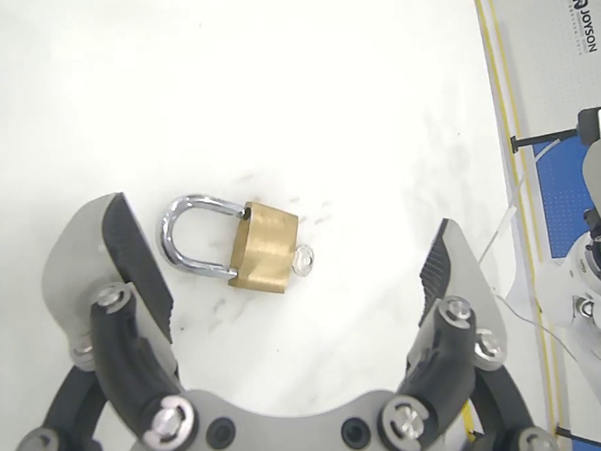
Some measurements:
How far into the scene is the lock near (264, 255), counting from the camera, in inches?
6.5
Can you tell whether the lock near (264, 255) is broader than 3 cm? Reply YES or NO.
YES
